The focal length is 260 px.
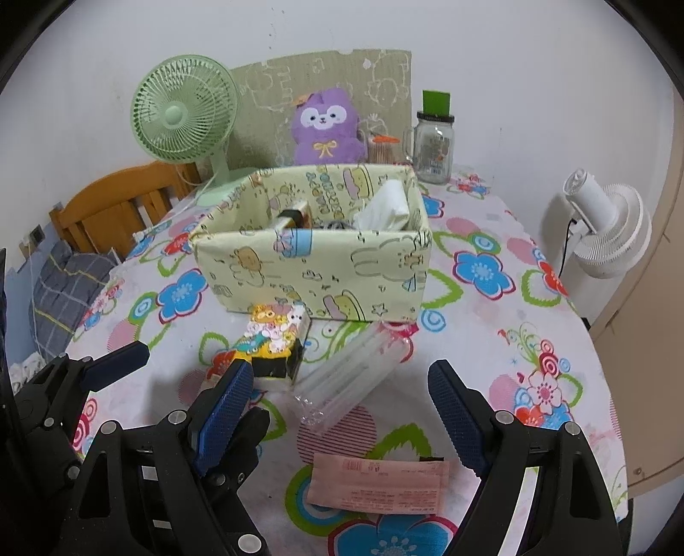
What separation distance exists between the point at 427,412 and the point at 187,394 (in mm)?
202

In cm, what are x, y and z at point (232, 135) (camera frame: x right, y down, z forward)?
(-26.4, -38.8, 52.5)

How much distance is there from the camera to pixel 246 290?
22.2 centimetres

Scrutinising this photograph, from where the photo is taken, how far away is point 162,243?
39.1 centimetres

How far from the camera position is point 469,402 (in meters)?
0.077

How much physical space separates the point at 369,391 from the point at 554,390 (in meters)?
0.170

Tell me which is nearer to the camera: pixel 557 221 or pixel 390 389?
pixel 390 389

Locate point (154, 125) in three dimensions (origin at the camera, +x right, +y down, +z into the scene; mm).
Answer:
(-320, -289, 301)

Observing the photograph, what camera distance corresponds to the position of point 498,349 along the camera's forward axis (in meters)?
0.203

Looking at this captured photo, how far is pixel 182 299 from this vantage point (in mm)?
281

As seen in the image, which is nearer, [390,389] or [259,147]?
[390,389]

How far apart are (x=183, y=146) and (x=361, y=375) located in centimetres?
45.5

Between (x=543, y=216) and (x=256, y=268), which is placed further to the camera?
(x=543, y=216)

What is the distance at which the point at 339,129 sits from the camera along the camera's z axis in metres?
0.425

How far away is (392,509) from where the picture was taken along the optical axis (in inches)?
4.78

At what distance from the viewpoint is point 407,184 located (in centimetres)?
25.0

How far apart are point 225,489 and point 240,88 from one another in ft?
2.237

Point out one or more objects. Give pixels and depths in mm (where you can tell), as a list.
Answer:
- pink packet [376,483]: 134 mm
- white fan [607,227]
- pale yellow fabric box [312,270]: 193 mm
- yellow cartoon tissue pack [274,347]: 202 mm
